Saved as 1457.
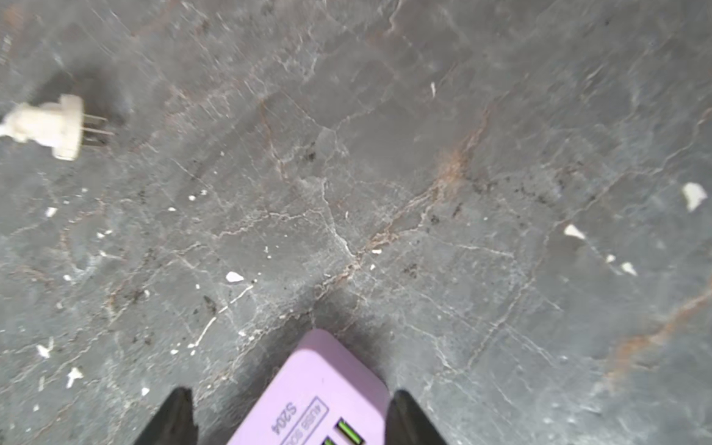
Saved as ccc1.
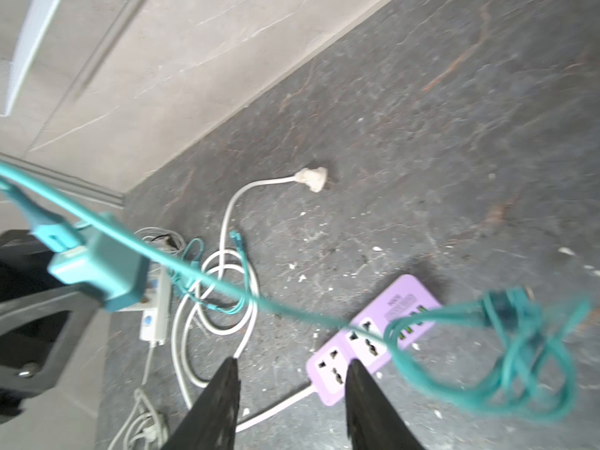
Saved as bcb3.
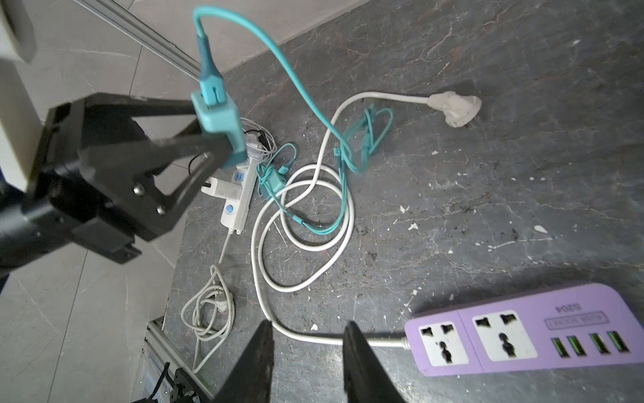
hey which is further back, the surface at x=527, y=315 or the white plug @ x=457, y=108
the white plug @ x=457, y=108
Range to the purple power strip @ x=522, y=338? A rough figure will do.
7 in
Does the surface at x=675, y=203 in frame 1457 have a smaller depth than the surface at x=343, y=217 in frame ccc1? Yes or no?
yes
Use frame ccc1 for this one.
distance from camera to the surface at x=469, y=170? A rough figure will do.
11 in
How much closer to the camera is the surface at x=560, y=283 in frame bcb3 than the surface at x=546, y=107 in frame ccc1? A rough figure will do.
2 in
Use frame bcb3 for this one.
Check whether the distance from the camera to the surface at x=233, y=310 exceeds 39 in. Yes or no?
no
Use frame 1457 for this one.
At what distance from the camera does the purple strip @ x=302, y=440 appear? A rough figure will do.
7 in
